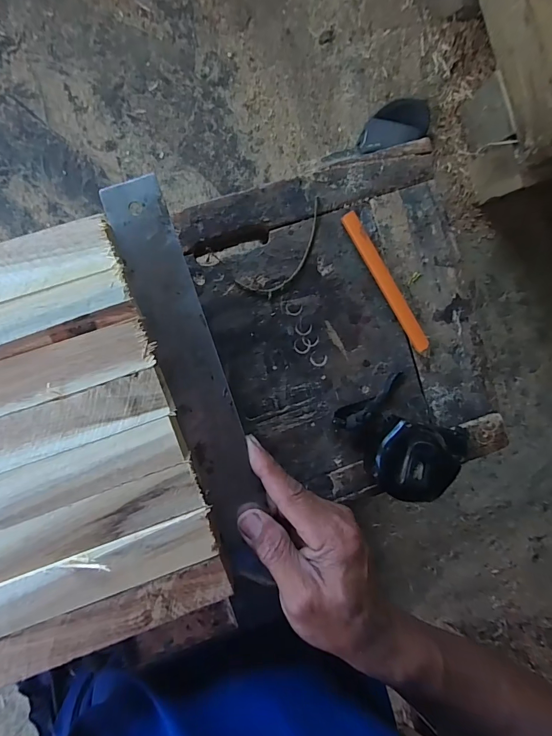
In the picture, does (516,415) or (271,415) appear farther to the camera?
(516,415)

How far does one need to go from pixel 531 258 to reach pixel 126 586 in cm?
90.1

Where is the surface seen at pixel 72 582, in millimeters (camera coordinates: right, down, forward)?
(-118, 124, 220)

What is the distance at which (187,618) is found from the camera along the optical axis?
0.859 ft

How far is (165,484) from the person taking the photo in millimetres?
226

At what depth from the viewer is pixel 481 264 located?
74.7 centimetres

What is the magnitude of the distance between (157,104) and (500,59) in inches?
22.63

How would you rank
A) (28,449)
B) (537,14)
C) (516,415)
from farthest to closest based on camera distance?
(516,415)
(537,14)
(28,449)

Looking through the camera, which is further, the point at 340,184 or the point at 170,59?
the point at 170,59

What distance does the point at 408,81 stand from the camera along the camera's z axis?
2.288ft

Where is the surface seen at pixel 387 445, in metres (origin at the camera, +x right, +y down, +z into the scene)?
(0.079, 0.055, 0.274)

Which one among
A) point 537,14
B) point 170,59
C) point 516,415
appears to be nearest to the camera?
point 537,14

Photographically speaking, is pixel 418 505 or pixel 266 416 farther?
pixel 418 505

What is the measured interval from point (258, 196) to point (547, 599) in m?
1.068

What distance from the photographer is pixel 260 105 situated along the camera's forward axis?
2.311ft

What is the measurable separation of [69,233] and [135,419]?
109 mm

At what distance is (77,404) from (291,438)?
15.3 cm

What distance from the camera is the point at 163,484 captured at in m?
0.226

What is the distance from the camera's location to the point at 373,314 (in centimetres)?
29.8

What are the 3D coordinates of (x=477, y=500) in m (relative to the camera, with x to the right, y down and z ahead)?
(0.426, 0.281, 0.824)

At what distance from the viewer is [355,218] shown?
0.280 metres

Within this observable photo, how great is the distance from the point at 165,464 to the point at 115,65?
0.774 meters

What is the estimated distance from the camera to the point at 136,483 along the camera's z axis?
224 mm
